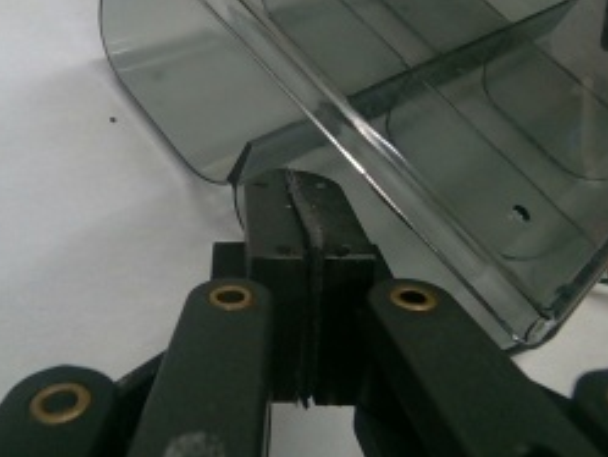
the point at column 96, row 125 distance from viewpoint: 12.7 cm.
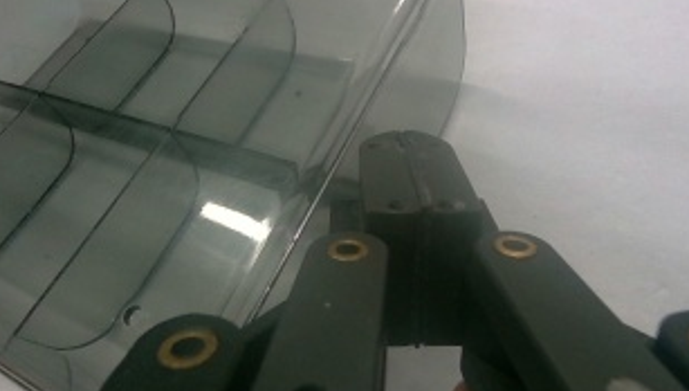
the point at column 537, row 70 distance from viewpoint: 14.6 cm.
